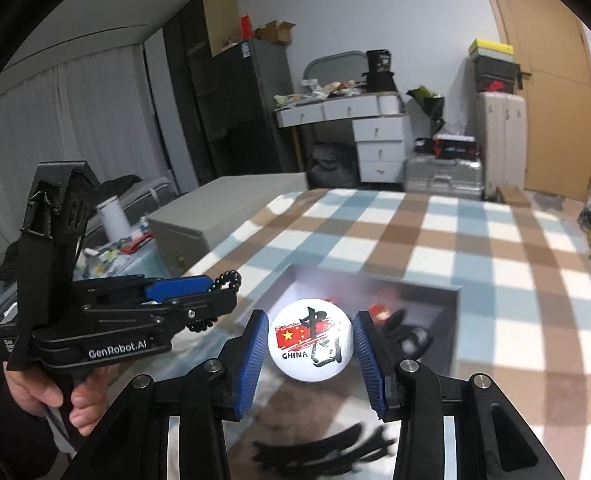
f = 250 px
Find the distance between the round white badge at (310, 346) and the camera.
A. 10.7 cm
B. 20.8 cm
A
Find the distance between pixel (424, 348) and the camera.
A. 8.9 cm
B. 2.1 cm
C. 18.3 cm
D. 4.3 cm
C
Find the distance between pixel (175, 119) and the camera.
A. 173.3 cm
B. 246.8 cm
B
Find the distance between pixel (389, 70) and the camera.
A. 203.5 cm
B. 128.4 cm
B
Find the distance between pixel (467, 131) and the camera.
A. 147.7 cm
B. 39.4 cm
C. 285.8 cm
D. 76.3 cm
A
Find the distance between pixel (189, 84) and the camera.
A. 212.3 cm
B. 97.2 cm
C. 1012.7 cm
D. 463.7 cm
A
